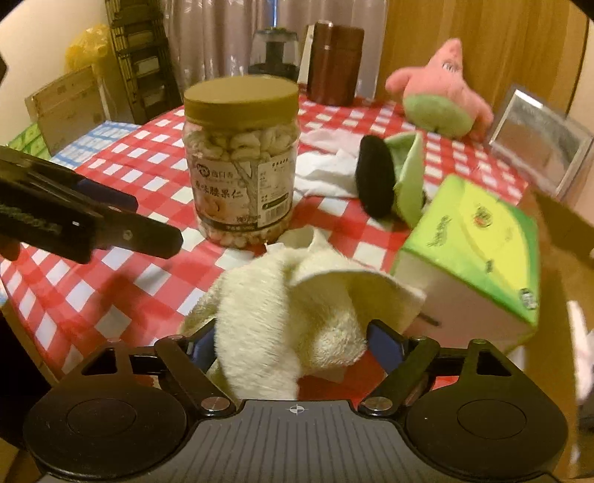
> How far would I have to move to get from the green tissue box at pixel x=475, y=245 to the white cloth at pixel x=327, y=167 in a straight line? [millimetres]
209 millimetres
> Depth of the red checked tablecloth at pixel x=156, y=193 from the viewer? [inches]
11.8 inches
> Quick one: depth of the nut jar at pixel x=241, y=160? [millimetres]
187 millimetres
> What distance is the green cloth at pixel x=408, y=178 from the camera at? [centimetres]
21.4 centimetres
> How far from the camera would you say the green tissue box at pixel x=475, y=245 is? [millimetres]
139 millimetres
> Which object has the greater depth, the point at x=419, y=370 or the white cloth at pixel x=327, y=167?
The white cloth at pixel x=327, y=167
